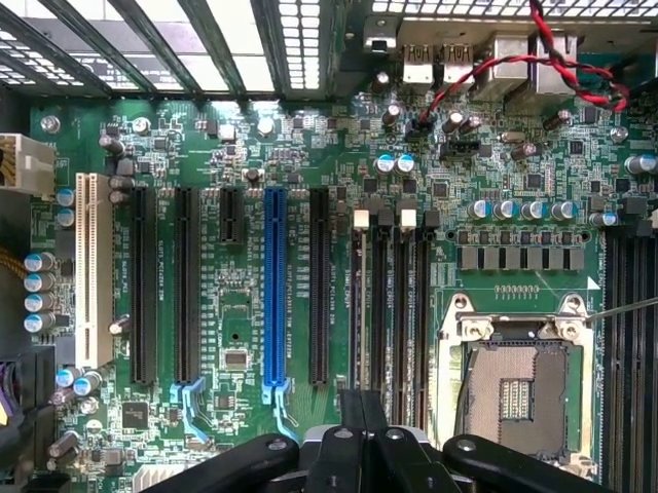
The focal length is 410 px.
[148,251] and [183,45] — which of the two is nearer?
[183,45]

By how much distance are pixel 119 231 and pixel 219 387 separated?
88 mm

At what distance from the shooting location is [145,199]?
0.180 meters

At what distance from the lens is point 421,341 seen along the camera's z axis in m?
0.193

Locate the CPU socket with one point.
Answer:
[513,386]

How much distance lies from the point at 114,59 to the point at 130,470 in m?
0.183

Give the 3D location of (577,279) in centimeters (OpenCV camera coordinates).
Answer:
(12.2, 1.4, 19.6)

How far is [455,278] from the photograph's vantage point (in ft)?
0.639

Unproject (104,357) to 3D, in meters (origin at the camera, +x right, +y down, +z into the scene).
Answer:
(-0.101, 0.048, 0.181)

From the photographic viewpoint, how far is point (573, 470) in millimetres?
195

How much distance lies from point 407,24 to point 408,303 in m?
0.121

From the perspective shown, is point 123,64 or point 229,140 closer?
point 123,64

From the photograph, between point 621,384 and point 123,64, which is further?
point 621,384

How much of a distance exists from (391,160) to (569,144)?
0.296 feet

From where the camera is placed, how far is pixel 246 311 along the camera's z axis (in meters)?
0.192

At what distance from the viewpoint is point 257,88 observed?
18.2 centimetres

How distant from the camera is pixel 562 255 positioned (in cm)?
19.0

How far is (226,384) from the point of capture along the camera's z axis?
0.631 feet
